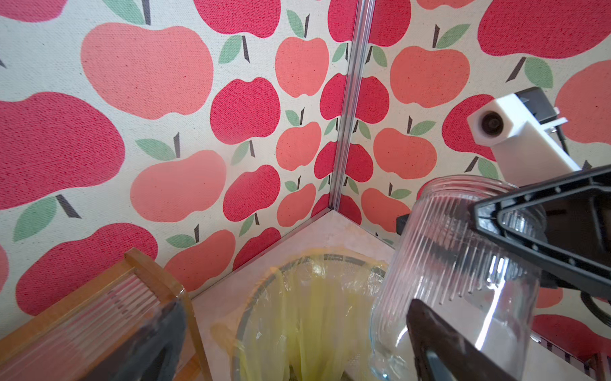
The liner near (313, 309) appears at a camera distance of 13 inches.
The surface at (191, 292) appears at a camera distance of 22 inches.
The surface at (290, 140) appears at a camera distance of 25 inches.
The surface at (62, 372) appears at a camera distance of 7 inches.
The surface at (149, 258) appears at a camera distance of 10 inches.
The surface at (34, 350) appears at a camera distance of 8 inches.
